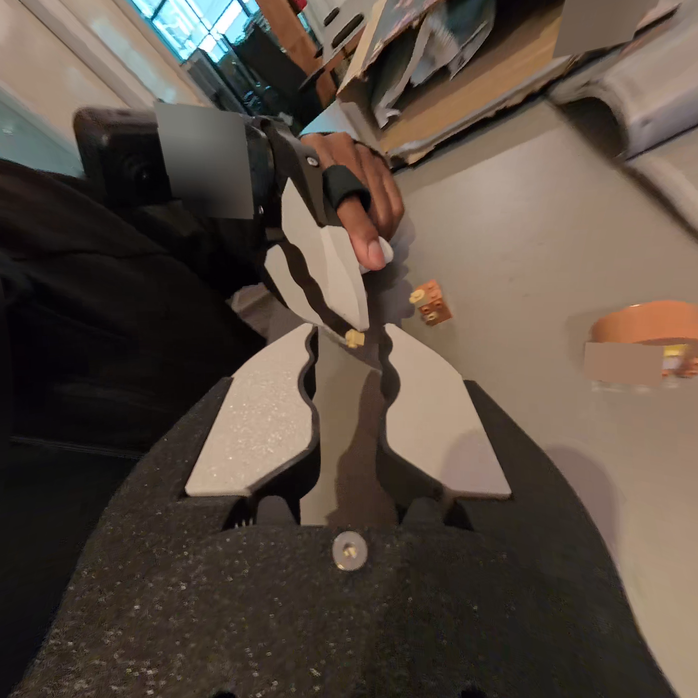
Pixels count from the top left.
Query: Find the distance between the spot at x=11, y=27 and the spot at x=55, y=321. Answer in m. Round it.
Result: ~3.30 metres
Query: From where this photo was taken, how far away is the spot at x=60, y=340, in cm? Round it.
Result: ~19 centimetres
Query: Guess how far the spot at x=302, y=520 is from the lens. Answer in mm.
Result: ~185 millimetres
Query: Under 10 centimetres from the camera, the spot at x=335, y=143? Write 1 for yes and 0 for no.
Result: 0
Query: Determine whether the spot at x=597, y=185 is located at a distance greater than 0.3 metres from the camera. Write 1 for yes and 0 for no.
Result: 0
